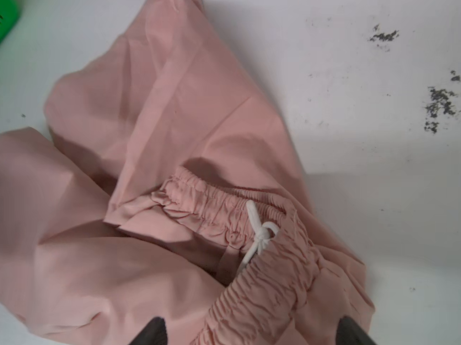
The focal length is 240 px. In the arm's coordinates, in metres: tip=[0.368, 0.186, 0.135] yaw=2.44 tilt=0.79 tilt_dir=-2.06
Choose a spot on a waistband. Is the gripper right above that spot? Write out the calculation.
Waistband: at (259, 289)
Spot straight below the gripper: (266, 311)
Offset right in the picture ≈ -0.004 m
Offset up in the picture ≈ 0.011 m
Picture right, in the arm's axes = (cos(yaw), sin(yaw)) = (cos(2.44), sin(2.44)) = (-0.764, 0.645)
Picture up, in the arm's axes = (-sin(yaw), cos(yaw)) = (-0.645, -0.764)
Move = offset right * picture right + offset up * picture up = -0.004 * (-0.764, 0.645) + 0.011 * (-0.645, -0.764) = (-0.004, -0.011) m
New position = tip + move = (0.368, 0.186) + (-0.004, -0.011) = (0.364, 0.175) m
Length of the move = sqrt((-0.004)^2 + (-0.011)^2) = 0.012 m
Lined up (within 0.02 m)? 0.012 < 0.02, so yes
